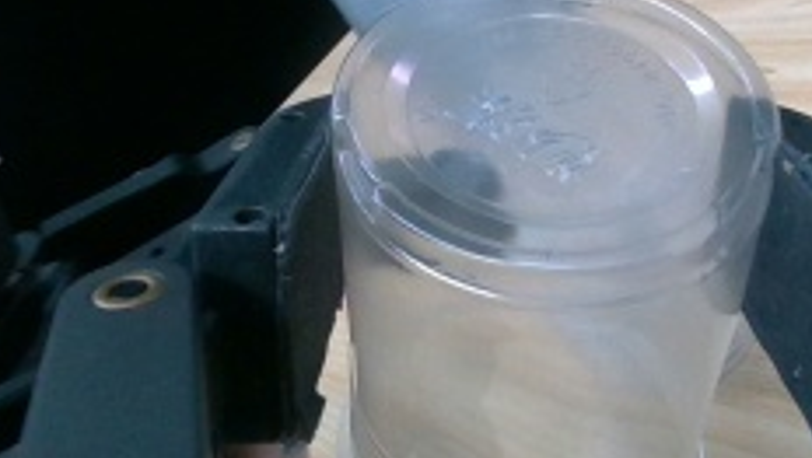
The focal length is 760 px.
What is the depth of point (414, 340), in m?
0.086
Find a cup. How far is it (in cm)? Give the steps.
Position in the image: (558, 131)
Edges: (344, 258), (750, 258)
Size in pixels = 750 - 344 = 406 px
True size ≈ 4.6 cm
Depth = focal length × true size / size in pixels = 760 × 4.6 / 406 = 8.6 cm
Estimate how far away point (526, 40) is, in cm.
9.8
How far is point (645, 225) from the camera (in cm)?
7.9
